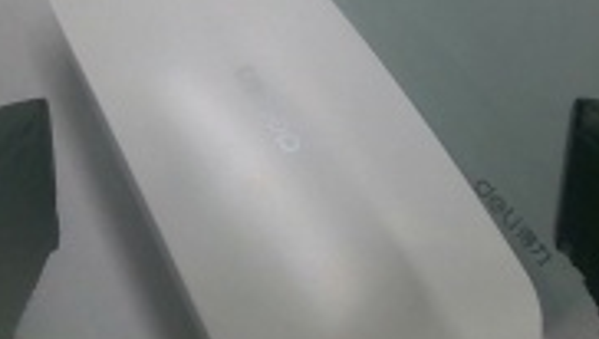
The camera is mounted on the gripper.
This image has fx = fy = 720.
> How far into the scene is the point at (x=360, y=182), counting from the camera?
142 mm
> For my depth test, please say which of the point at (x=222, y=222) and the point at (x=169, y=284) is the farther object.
the point at (x=169, y=284)
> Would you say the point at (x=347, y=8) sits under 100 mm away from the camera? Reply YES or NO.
NO
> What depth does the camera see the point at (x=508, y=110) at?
155 mm
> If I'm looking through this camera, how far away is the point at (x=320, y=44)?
161 mm
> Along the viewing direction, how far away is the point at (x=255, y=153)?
143 mm
